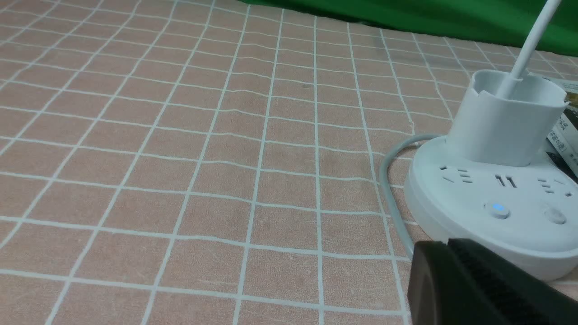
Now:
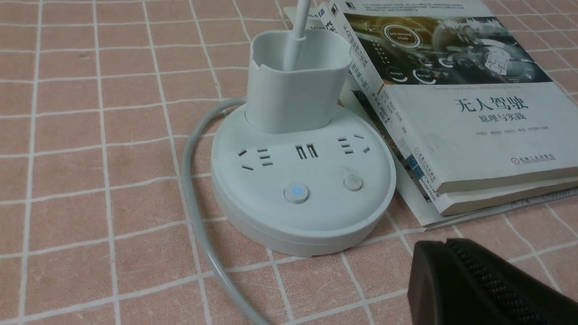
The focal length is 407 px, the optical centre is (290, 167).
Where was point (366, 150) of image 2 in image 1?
[568, 194]
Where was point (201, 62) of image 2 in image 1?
[398, 106]
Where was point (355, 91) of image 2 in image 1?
[549, 153]
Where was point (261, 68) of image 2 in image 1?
[480, 94]
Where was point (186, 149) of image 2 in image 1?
[383, 163]
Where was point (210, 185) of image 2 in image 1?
[402, 195]
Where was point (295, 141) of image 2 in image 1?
[494, 171]
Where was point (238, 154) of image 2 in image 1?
[439, 168]
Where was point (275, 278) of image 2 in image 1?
hidden
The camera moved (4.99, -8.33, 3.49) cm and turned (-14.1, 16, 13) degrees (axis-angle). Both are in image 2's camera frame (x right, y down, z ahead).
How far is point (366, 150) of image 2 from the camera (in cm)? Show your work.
Same point in image 1: (568, 194)
Lens distortion: small
Corrected for the turn = (568, 194) rotated by (14.1, -16, -13) degrees = (419, 51)
Disparity in y = 51 − 150 = -99 px
Pixels from centre = 51 − 167 = -116 px
Depth = (focal length × move down − pixels from centre × move ahead) ÷ disparity = (407 × (-8.33) − (-116) × 3.49) ÷ (-99) = (-3390.31 − (-404.84)) ÷ (-99) = -2985.47 ÷ (-99) = 30.2 cm
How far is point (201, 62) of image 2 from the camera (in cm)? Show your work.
Same point in image 1: (398, 106)
Lens distortion: small
Corrected for the turn = (398, 106) rotated by (14.1, -16, -13) degrees = (257, -10)
Disparity in y = -10 − 62 = -72 px
Pixels from centre = -10 − 167 = -177 px
Depth = (focal length × move down − pixels from centre × move ahead) ÷ disparity = (407 × (-8.33) − (-177) × 3.49) ÷ (-72) = (-3390.31 − (-617.73)) ÷ (-72) = -2772.58 ÷ (-72) = 38.5 cm
